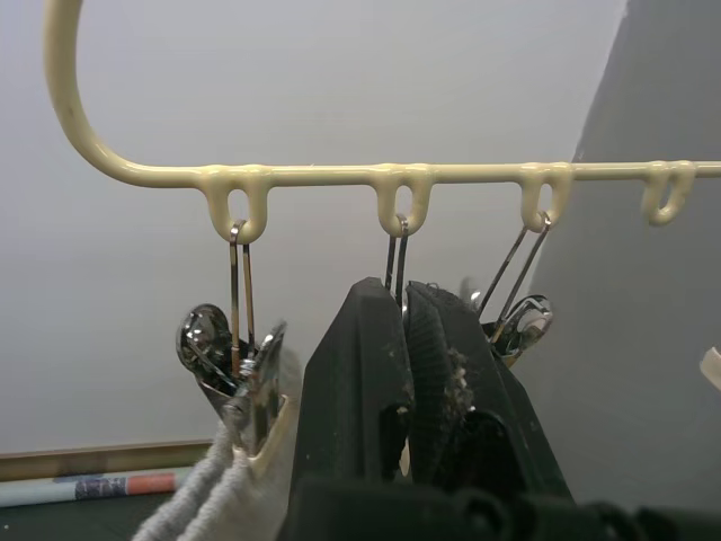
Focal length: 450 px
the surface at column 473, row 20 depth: 61.5 cm
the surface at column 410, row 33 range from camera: 60.3 cm
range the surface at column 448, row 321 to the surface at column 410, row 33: 62.6 cm
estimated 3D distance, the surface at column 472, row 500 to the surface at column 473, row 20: 69.4 cm
